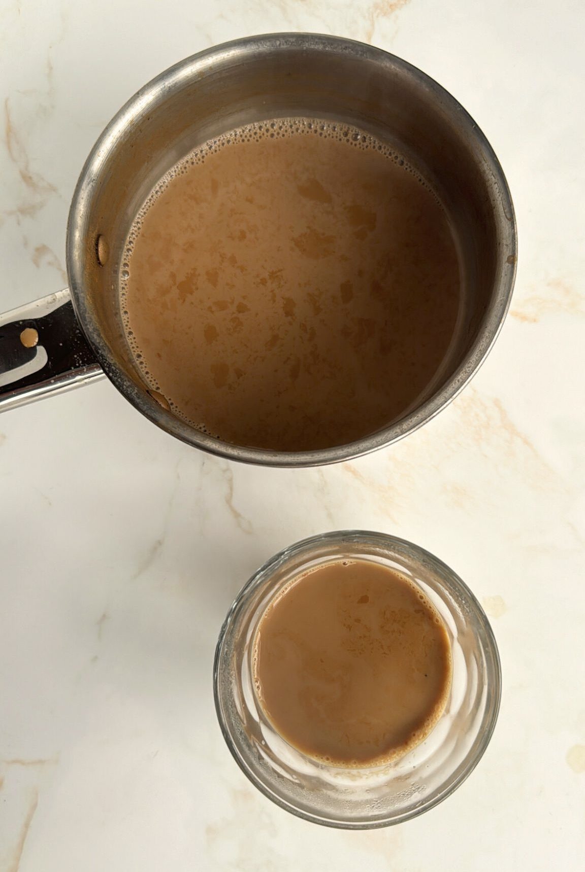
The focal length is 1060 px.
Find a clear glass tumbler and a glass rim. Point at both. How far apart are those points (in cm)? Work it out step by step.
Clear glass tumbler: at (371, 781), depth: about 30.9 cm
Glass rim: at (451, 585), depth: about 30.6 cm
Difference across the image: about 6.2 cm
Depth difference = 30.9 - 30.6 = 0.3 cm
Total distance = sqrt(difference across the image^2 + depth difference^2) = sqrt(6.2^2 + 0.3^2) = 6.2 cm
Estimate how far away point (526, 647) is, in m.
0.32
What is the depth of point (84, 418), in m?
0.32
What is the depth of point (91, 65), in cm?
32.5
